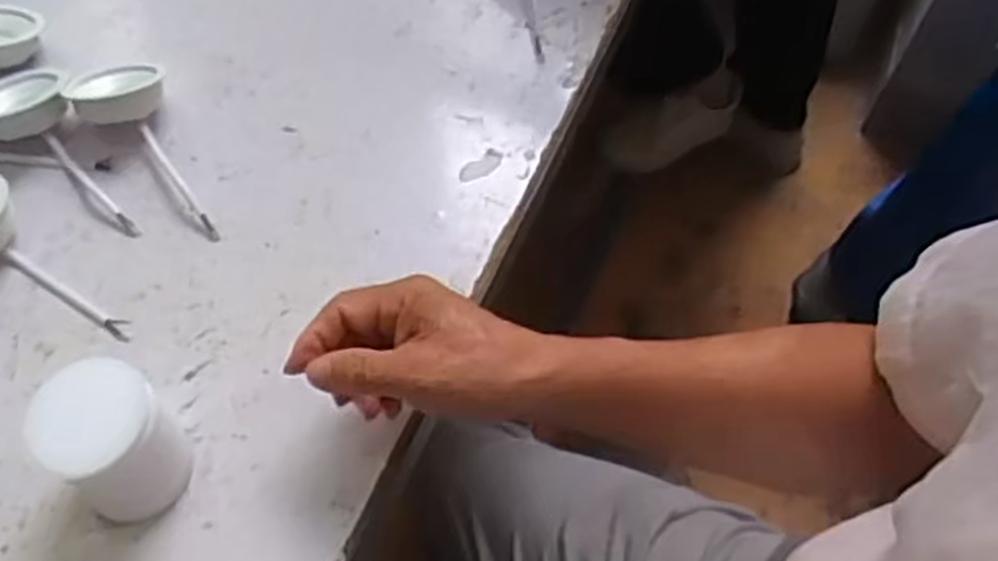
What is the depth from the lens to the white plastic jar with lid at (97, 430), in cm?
46.2
